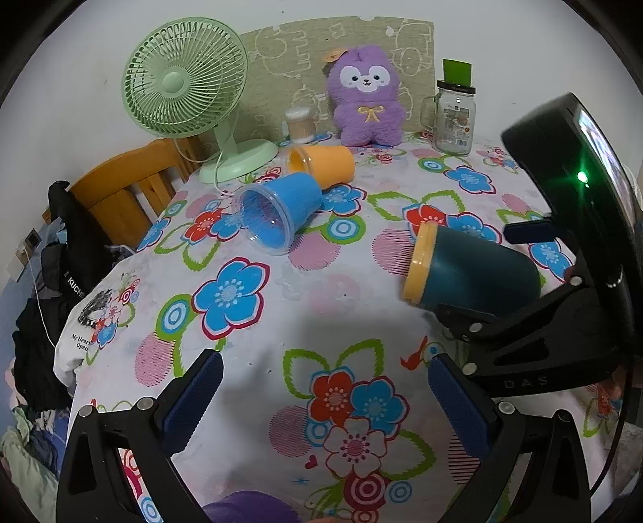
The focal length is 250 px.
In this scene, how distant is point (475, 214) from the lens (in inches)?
10.25

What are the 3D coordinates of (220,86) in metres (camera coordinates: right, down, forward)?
(-0.153, -0.288, 0.259)

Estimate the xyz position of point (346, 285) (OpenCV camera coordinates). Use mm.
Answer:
(20, 5, 219)

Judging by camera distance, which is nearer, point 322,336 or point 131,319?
point 322,336

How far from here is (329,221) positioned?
0.28m

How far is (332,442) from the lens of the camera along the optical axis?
13.9cm

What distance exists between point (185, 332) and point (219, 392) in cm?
7.6

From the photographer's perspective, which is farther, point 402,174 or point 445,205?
point 402,174

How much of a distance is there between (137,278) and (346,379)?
30.6cm

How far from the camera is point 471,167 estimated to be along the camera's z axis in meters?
0.34

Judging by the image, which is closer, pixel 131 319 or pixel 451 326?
pixel 451 326

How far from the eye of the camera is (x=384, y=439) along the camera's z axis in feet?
0.45

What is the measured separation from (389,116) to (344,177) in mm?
193

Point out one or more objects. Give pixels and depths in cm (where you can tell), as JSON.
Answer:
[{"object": "small jar", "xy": [299, 125], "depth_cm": 43.7}, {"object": "purple plush toy", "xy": [368, 97], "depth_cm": 34.6}, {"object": "green lid", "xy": [457, 72]}, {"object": "blue cup", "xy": [281, 213], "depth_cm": 21.1}, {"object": "flowered tablecloth", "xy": [249, 330], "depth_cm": 20.4}, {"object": "orange cup", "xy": [326, 163], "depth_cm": 27.9}]

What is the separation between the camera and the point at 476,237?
166mm

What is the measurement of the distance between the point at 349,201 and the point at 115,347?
1.126 ft

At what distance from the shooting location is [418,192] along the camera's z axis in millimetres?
300

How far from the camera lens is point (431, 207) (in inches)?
10.70
